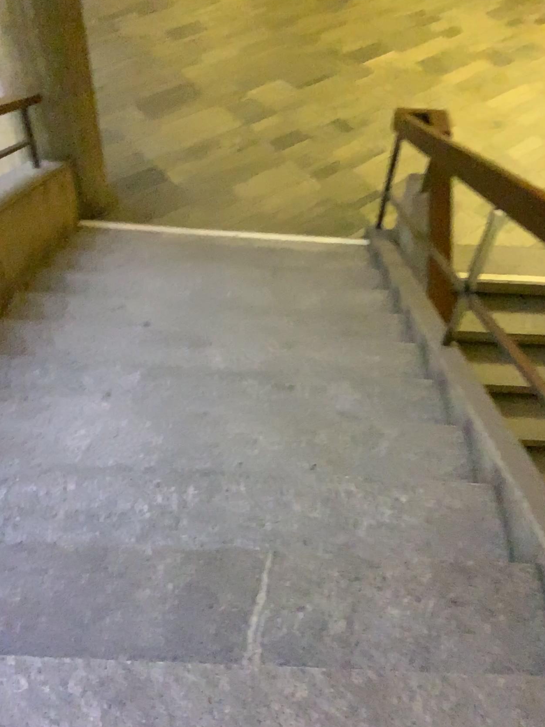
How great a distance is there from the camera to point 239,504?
2016 mm

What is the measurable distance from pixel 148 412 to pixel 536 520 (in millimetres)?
1302

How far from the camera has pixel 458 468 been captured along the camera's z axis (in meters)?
2.29

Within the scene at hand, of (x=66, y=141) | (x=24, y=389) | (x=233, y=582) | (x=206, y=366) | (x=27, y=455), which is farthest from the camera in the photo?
(x=66, y=141)

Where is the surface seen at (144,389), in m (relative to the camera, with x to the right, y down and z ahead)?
(-0.47, 0.10, 2.58)

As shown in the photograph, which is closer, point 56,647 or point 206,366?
point 56,647

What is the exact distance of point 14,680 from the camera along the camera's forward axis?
4.56 feet

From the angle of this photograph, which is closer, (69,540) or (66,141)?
(69,540)

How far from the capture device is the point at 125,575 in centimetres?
171

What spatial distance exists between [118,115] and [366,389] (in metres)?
2.89

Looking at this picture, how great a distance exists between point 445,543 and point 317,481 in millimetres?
429

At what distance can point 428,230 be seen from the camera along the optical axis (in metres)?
3.91

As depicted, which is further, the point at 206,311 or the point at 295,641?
the point at 206,311

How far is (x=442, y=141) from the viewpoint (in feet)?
9.72

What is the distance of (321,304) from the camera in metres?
3.54

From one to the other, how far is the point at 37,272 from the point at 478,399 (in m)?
2.37

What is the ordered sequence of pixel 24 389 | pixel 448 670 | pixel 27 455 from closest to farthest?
pixel 448 670
pixel 27 455
pixel 24 389

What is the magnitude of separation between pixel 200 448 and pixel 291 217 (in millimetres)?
2938

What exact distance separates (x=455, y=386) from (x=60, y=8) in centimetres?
287

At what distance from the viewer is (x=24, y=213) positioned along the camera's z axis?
3.41 m

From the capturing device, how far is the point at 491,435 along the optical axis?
2271 mm

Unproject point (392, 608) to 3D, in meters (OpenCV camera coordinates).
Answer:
(0.29, 0.60, 1.68)

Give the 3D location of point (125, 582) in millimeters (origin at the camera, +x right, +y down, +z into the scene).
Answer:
(-359, 534, 1691)
